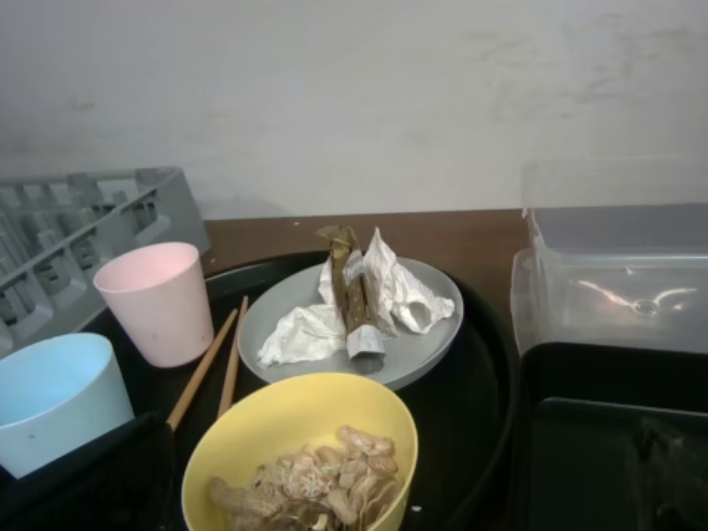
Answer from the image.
Suppose the image is rotated 180 degrees. Which of the pink cup at (160, 297) or the light blue cup at (36, 393) would end up nearer the top edge?
=> the light blue cup
If the gripper drifted off the pink cup at (160, 297) and ended up over the light blue cup at (36, 393), which way did it drift, left or right?
=> left
Rotate this image 180 degrees: would the pink cup at (160, 297) then appear lower than the light blue cup at (36, 393)?
=> yes
Imagine looking back at the camera from the far side of the scene. Would the pink cup at (160, 297) be on your left or right compared to the light blue cup at (36, 393)?
=> left
